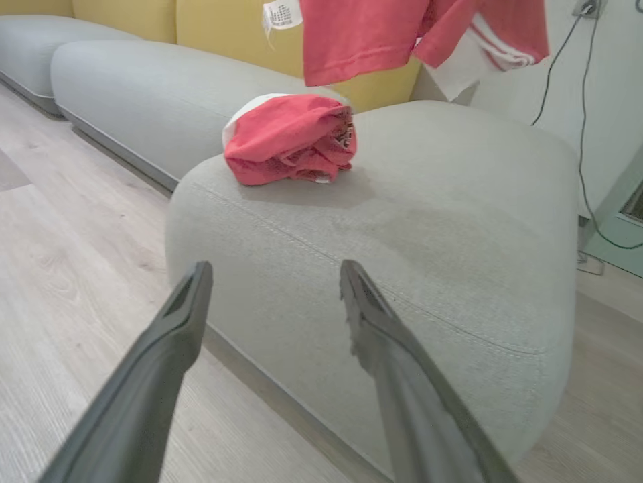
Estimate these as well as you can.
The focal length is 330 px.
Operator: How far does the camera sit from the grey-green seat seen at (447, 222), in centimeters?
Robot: 42.8 cm
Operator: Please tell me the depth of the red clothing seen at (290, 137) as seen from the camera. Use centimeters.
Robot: 38.2 cm
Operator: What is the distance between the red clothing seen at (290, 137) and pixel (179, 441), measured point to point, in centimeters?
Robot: 48.2 cm
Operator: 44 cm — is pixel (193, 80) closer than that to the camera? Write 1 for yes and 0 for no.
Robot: 0
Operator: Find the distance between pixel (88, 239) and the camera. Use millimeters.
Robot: 791 mm
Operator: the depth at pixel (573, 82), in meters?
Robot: 1.200 m
